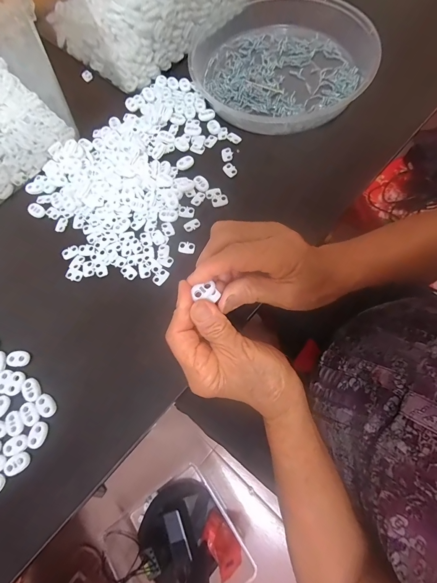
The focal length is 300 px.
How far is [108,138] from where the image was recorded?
386 millimetres

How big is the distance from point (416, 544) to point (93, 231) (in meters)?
0.403

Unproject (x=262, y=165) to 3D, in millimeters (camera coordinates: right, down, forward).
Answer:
(54, -155, 366)

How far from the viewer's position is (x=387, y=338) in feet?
1.105

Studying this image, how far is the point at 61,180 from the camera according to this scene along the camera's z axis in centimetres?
37.1

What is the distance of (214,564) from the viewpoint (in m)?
0.829

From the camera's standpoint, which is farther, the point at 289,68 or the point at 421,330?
the point at 289,68

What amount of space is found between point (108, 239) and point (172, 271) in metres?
0.085

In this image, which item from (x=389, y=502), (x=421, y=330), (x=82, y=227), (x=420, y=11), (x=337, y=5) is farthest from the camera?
(x=420, y=11)

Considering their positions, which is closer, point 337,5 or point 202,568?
point 337,5

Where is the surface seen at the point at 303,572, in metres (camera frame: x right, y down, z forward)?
(0.073, 0.241, 0.255)

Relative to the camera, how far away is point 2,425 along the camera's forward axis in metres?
0.281

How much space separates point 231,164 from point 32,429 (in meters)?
0.353

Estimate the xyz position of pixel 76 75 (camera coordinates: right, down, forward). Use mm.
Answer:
(-208, -318, 437)

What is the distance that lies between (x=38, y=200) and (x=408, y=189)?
75.1cm

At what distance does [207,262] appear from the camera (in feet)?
0.756

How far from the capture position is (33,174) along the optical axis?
37.8cm

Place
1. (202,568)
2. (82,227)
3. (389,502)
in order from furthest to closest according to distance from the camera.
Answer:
(202,568), (82,227), (389,502)

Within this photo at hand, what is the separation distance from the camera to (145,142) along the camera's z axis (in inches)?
15.07

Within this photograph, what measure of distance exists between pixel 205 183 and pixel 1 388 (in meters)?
0.305

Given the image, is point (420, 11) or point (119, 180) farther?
point (420, 11)

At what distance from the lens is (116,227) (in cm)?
34.5

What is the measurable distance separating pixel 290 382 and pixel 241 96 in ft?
1.224
